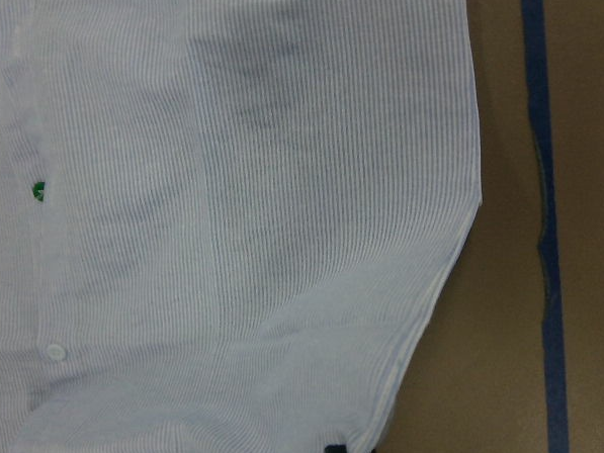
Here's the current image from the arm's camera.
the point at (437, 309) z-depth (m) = 0.250
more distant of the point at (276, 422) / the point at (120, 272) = point at (120, 272)
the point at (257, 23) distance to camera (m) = 0.229
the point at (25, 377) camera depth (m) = 0.296
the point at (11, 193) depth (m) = 0.295
